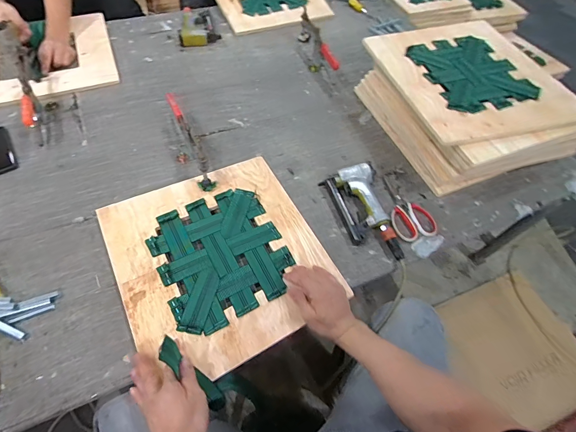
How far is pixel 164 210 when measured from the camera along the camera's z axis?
72.6 cm

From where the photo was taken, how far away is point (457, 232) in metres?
0.77

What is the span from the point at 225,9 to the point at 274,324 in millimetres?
1132

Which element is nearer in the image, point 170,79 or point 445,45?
point 445,45

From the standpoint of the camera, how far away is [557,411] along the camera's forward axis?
3.387ft

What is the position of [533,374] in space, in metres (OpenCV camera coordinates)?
(0.813, 0.523, 1.077)

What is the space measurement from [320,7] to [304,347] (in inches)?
49.15

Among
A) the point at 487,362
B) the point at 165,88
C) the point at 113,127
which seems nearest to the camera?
the point at 113,127

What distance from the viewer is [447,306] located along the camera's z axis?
48.68 inches

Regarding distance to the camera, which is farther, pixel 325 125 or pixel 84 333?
pixel 325 125

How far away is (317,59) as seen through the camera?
108.7 centimetres

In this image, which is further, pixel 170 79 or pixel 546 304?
pixel 546 304

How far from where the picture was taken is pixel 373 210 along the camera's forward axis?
745 millimetres

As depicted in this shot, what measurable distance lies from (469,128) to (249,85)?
0.65 metres

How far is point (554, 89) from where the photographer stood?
2.583 ft

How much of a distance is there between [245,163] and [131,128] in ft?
1.12

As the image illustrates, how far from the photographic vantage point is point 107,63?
1.01 meters

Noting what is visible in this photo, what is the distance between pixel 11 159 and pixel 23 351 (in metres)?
0.49

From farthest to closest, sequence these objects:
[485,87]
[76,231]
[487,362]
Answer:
[487,362] → [485,87] → [76,231]

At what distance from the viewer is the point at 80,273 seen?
0.65 meters

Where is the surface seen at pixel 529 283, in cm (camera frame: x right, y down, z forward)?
(92.8, 26.1, 125.2)

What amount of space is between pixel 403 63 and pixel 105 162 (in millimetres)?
800

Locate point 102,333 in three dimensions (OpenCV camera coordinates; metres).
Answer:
(-0.344, 0.218, 0.596)
